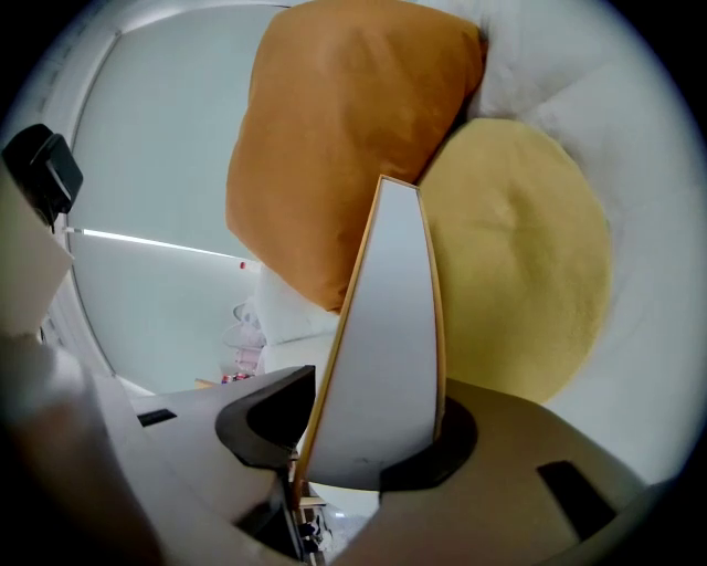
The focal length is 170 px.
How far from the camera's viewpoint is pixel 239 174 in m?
0.216

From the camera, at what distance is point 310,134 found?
0.141m

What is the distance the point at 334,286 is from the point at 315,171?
0.572ft

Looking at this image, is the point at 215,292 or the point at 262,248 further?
the point at 215,292

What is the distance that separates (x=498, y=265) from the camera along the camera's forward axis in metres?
0.087

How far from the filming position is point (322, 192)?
7.10 inches

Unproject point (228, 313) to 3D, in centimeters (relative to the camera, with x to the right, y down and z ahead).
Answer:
(-82.5, 20.0, 94.7)

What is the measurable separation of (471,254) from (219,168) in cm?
102.6

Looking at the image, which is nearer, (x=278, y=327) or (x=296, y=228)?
(x=296, y=228)

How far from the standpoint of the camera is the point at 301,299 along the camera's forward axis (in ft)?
1.187

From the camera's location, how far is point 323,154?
15.2 centimetres

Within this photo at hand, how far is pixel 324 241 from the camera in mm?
222

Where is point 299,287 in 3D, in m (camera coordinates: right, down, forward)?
(-0.104, 0.009, 0.318)

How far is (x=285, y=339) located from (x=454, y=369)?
0.373 metres

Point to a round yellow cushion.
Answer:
(519, 255)

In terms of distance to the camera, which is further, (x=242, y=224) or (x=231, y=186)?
(x=242, y=224)

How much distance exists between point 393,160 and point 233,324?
1.262 m

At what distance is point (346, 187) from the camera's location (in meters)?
0.172
